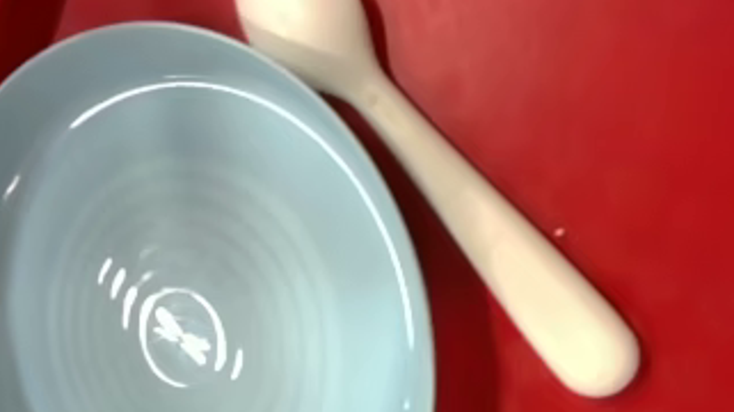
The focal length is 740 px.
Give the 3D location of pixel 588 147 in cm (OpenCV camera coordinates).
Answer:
(5.6, -1.5, 18.4)

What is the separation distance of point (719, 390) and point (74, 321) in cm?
20.6

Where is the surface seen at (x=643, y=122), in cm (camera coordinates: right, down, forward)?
(6.8, -2.1, 17.8)

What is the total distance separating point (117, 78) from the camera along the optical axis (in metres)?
0.241

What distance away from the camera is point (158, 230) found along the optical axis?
24.5 cm

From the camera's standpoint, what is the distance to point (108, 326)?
0.255 m

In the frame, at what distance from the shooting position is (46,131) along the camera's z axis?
25.6cm

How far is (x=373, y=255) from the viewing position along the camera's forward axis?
0.206 meters

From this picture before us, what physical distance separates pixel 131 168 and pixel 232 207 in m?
0.040

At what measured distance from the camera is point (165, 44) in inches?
8.83

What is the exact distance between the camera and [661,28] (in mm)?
175

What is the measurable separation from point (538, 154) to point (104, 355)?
161 mm

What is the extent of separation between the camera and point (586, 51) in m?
0.184

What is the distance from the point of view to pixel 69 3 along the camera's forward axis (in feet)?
0.853

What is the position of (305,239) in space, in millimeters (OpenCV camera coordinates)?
(-17, 10, 220)

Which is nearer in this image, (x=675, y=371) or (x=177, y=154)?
(x=675, y=371)

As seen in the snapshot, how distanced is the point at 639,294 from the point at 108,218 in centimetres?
17.0

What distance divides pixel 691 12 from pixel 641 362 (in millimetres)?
86

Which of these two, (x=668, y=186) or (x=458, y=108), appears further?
(x=458, y=108)

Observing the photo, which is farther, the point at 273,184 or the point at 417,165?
the point at 273,184

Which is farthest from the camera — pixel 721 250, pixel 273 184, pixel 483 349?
pixel 273 184

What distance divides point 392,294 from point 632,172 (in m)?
0.071

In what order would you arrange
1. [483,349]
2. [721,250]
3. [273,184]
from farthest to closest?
[273,184] > [483,349] > [721,250]
